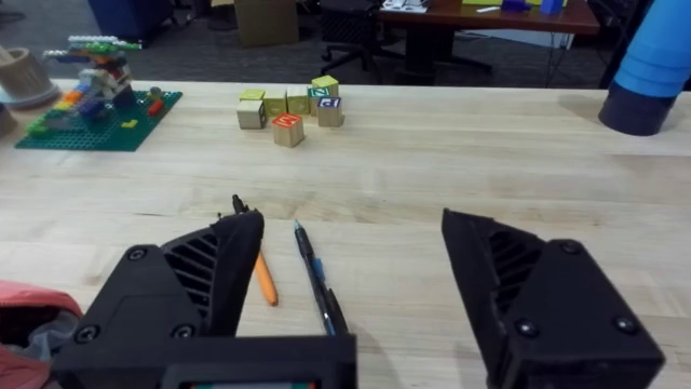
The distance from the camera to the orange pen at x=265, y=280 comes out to 33.7cm.
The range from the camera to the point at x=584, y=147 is 49.9cm.
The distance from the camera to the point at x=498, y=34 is 303.8cm.
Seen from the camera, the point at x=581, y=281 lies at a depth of 11.9cm.
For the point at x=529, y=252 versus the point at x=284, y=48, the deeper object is the point at x=284, y=48.
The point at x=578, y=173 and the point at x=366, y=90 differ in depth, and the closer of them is the point at x=578, y=173.
